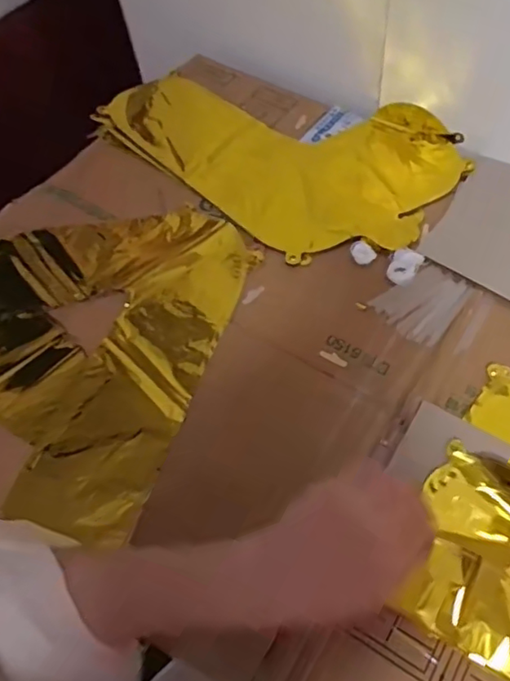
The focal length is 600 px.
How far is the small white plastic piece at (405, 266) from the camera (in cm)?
58.4
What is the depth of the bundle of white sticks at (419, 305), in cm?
57.0
